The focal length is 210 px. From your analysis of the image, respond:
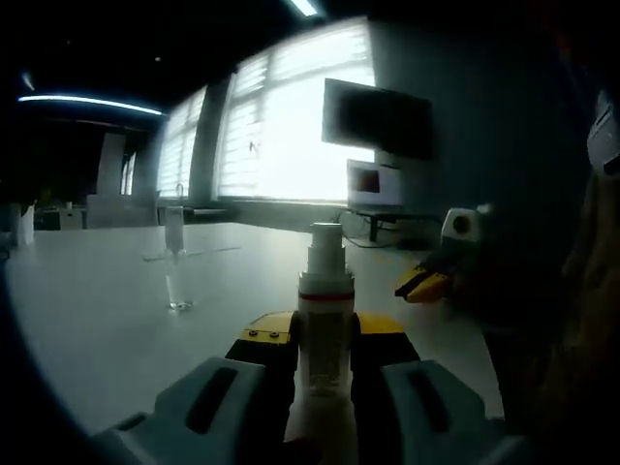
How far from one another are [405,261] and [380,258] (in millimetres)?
71

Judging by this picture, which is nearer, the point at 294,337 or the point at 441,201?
the point at 294,337

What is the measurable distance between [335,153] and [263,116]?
86.7 centimetres

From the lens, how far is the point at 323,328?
0.092 metres

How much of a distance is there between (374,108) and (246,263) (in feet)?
3.050

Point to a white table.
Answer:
[87,320]

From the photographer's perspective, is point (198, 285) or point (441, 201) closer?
point (198, 285)

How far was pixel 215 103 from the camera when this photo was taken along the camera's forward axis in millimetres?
2054

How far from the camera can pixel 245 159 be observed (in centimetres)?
178.7

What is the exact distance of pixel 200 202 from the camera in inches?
83.35

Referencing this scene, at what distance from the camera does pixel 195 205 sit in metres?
2.172

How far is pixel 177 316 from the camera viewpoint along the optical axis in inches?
6.84

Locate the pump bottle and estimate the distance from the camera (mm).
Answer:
(323,310), 93 mm

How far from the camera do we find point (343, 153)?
1.350 m

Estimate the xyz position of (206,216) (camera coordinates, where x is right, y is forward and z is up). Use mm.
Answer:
(-956, 1599, 73)

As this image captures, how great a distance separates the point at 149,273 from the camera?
26.7cm

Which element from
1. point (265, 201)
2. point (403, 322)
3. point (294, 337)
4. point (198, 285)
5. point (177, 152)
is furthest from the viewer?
point (177, 152)

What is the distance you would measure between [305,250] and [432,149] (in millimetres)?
952

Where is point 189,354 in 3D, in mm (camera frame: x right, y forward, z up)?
(-108, 122, -109)
